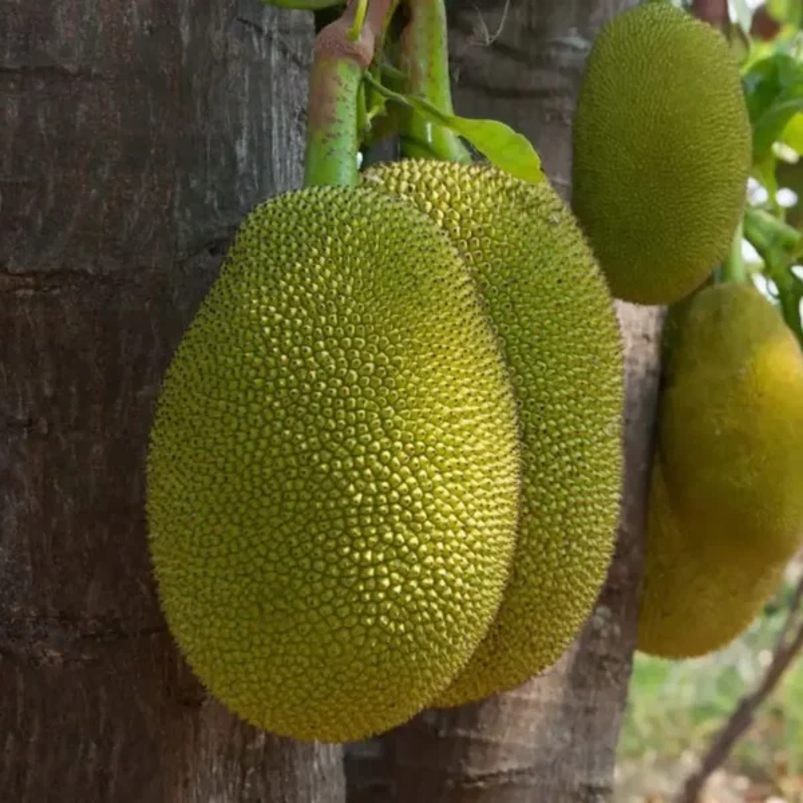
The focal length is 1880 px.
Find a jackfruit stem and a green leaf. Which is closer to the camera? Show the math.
Jackfruit stem: pixel (735, 260), depth ≈ 183.3 cm
Green leaf: pixel (478, 135), depth ≈ 127.0 cm
Compare the depths: 127.0 < 183.3
Answer: green leaf
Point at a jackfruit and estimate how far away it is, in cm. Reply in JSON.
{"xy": [332, 469], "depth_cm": 106.7}
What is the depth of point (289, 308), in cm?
110.6
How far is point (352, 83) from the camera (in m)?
1.241
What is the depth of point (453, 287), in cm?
116.5
